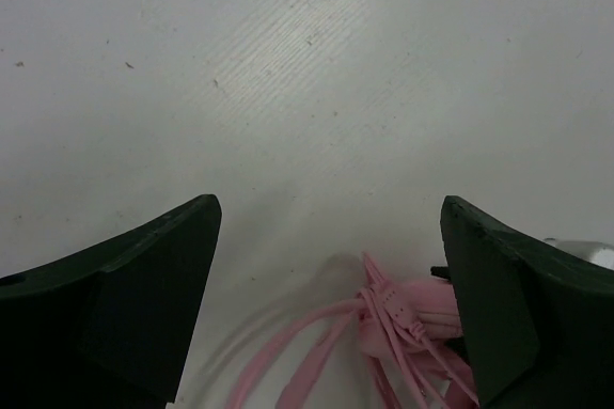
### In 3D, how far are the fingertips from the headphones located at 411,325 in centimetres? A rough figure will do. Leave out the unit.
11

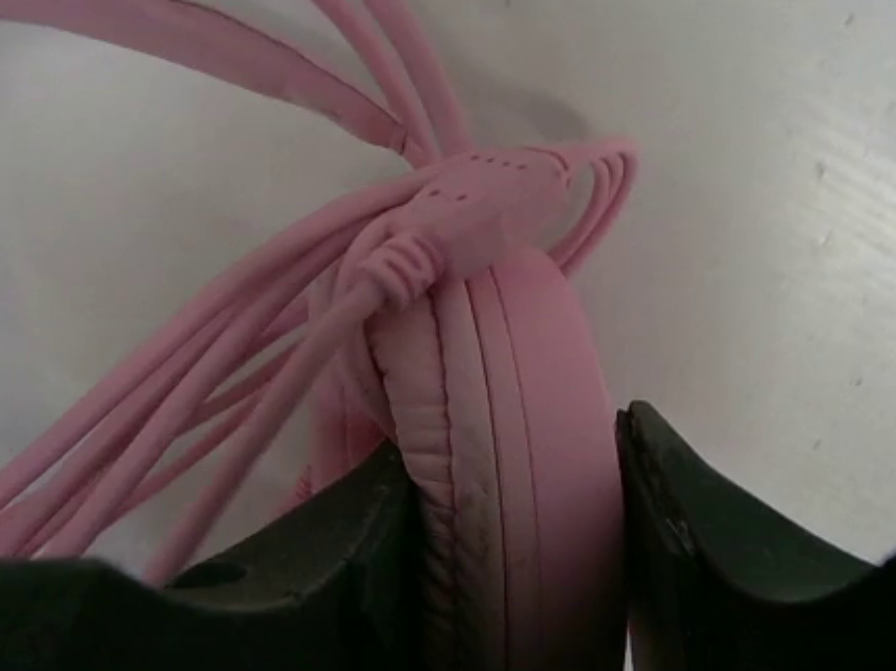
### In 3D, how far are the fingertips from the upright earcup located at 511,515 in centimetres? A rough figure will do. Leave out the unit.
4

